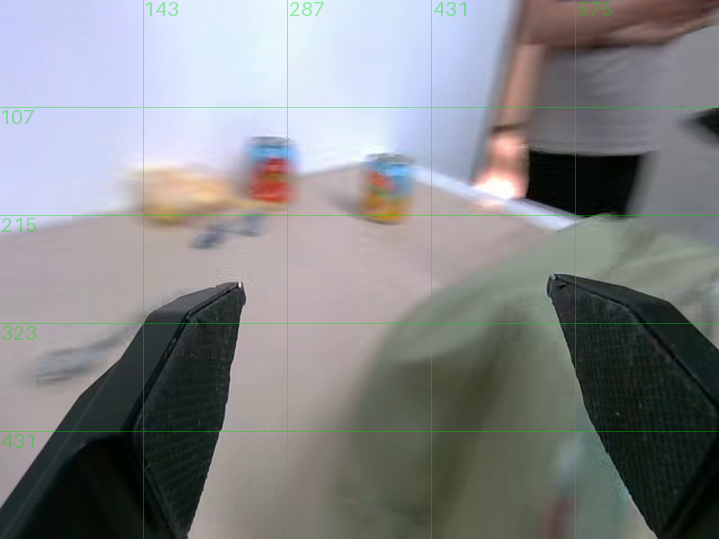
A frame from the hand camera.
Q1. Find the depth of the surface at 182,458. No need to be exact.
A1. Approx. 7 cm.

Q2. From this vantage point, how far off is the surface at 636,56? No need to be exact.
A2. Approx. 95 cm.

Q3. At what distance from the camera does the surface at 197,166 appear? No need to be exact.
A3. Approx. 63 cm.

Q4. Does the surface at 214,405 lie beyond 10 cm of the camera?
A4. Nope.

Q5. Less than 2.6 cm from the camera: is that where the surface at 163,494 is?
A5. Nope.

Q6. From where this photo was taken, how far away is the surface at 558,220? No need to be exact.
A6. Approx. 75 cm.

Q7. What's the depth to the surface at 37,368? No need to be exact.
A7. Approx. 30 cm.

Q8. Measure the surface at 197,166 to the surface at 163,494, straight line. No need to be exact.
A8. Approx. 63 cm.

